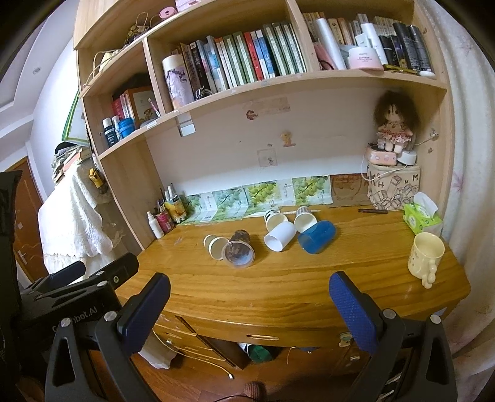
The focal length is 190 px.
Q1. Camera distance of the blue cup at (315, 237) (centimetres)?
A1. about 48 centimetres

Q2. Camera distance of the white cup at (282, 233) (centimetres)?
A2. about 54 centimetres

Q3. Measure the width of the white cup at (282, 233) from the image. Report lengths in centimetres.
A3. about 6 centimetres

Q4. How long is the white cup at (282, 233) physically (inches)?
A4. about 4 inches

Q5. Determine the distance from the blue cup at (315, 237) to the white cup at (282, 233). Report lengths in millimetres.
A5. about 99 millimetres

